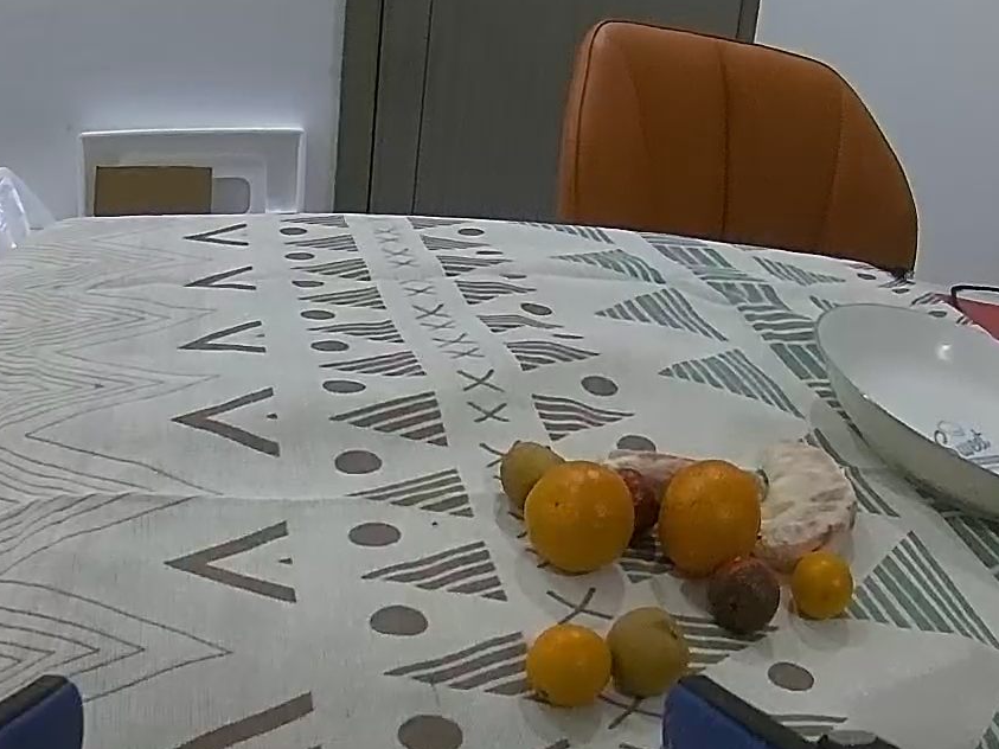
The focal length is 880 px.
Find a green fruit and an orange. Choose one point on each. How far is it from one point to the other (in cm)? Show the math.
Green fruit: at (645, 642), depth ≈ 25.6 cm
Orange: at (578, 513), depth ≈ 29.8 cm
Gap across the image ≈ 3.9 cm
Depth gap = 29.8 − 25.6 = 4.2 cm
Straight-line distance = √(gap across the image² + depth gap²) = √(3.9² + 4.2²) = 5.7 cm
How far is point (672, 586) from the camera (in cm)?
30.6
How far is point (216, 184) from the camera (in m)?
1.74
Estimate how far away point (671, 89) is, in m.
0.84
